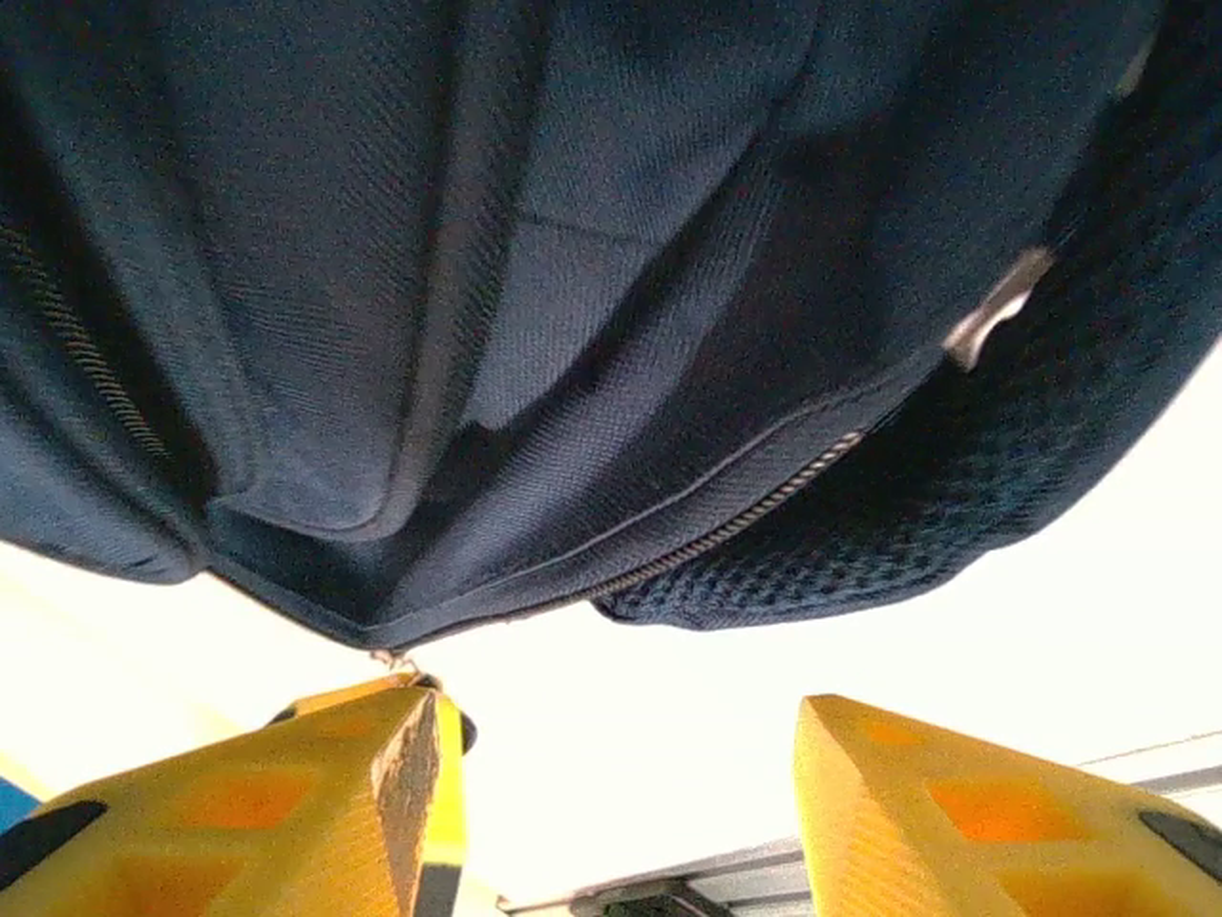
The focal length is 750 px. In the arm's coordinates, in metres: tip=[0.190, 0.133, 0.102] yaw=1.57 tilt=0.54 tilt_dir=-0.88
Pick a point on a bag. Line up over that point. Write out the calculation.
Bag: pixel (715, 409)
Going straight down, the gripper lands at: (809, 325)
Gap right in the picture: about -0.004 m
Gap up in the picture: about 0.016 m (measured in the arm's xy plane; from this camera angle, the point appears below the landing spot)
Picture right, in the arm's axes = (cos(yaw), sin(yaw)) = (cos(1.57), sin(1.57)) = (0.001, 1.000)
Picture up, in the arm's axes = (-sin(yaw), cos(yaw)) = (-1.000, 0.001)
Move = gap right * picture right + gap up * picture up = -0.004 * (0.001, 1.000) + 0.016 * (-1.000, 0.001) = (-0.016, -0.004) m
Target = tip + move = (0.190, 0.133) + (-0.016, -0.004) = (0.174, 0.129) m
Length of the move = sqrt((-0.016)^2 + (-0.004)^2) = 0.016 m
Lined up to begin with (within 0.02 m)? 0.016 < 0.02, so yes
